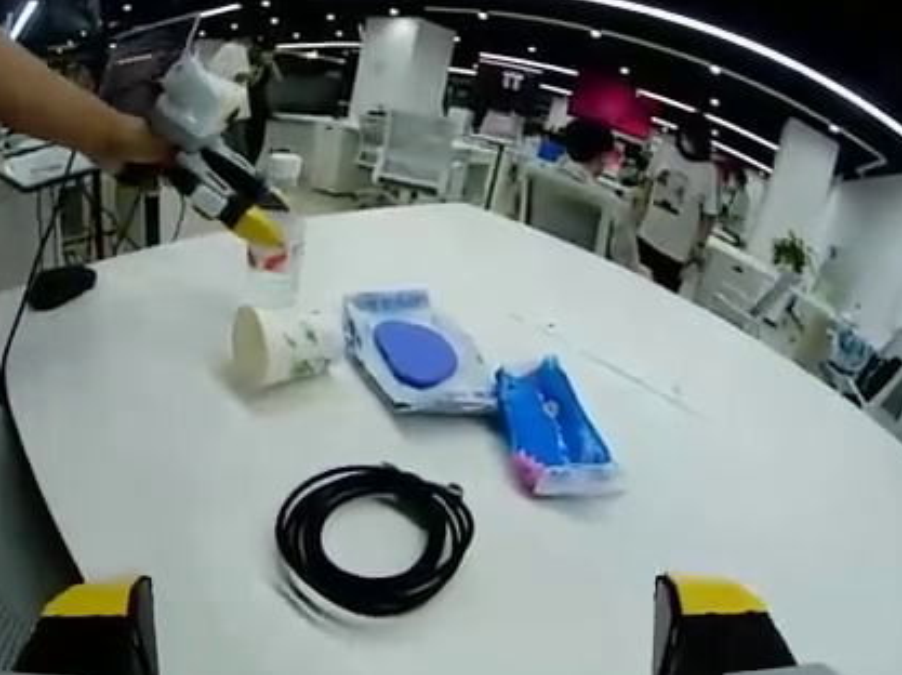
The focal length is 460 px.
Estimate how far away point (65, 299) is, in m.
0.435
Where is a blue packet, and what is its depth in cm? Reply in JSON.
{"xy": [559, 457], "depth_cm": 35.0}
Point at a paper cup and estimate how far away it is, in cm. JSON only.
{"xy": [275, 345], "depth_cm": 35.0}
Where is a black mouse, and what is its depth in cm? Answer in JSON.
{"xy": [55, 286], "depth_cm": 42.7}
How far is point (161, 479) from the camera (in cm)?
27.8
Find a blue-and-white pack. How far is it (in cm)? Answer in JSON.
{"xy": [416, 355], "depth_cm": 45.1}
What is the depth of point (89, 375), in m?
0.347
